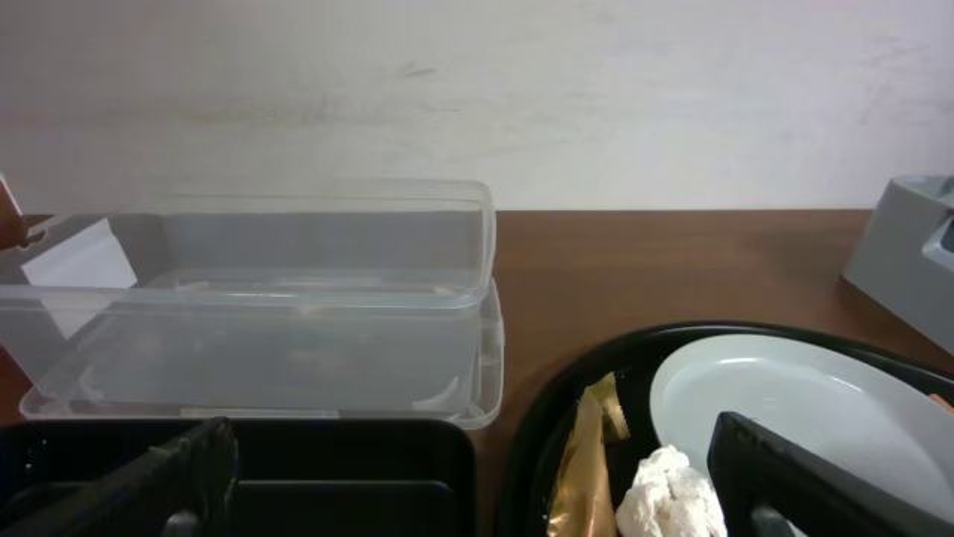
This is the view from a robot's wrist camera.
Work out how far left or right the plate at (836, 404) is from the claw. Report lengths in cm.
Right 24.6 cm.
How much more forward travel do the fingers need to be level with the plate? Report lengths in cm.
Roughly 18.3 cm.
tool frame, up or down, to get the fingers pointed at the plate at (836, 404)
Down.
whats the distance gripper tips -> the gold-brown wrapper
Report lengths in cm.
Roughly 17.2 cm.
